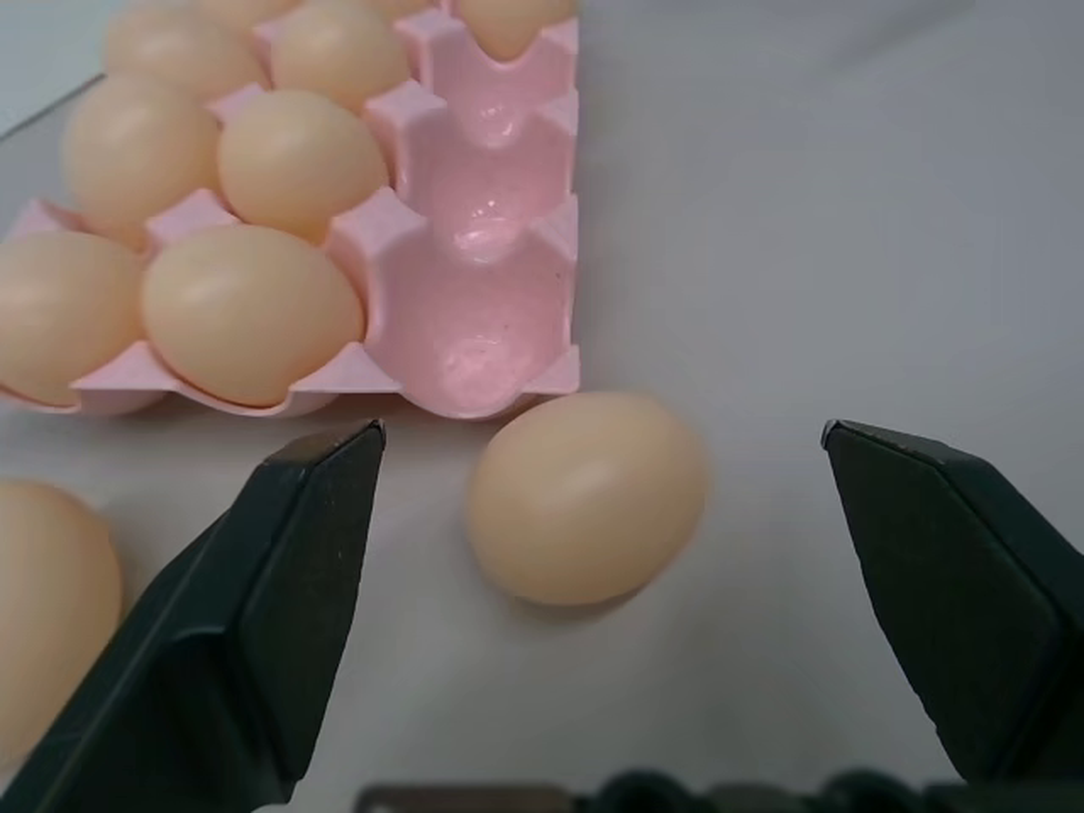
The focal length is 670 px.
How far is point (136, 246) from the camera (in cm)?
16.0
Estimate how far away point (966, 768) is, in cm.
6.9
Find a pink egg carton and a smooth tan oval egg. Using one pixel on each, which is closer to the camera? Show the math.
Pink egg carton: pixel (458, 254), depth ≈ 16.2 cm
Smooth tan oval egg: pixel (588, 490), depth ≈ 11.0 cm
Compare the depths: 11.0 < 16.2
Closer to the camera: smooth tan oval egg
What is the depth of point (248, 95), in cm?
17.8
